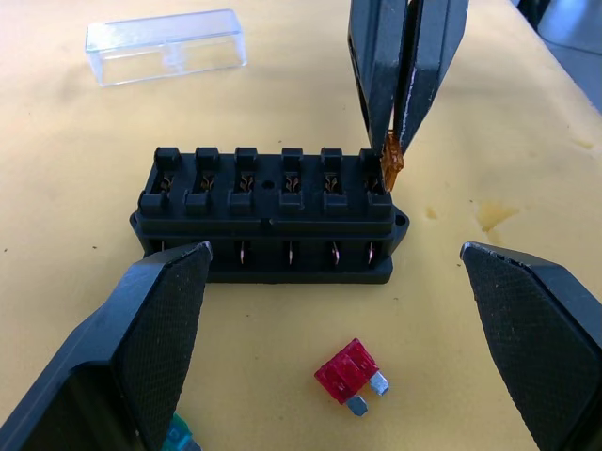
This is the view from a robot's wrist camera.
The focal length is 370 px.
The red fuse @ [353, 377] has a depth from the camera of 12.0 cm.
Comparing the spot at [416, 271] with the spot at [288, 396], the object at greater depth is the spot at [416, 271].
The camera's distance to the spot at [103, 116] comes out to 21.7 cm.
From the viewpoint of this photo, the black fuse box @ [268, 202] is 13.8 cm away.
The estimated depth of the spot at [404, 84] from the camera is 12.0 cm.
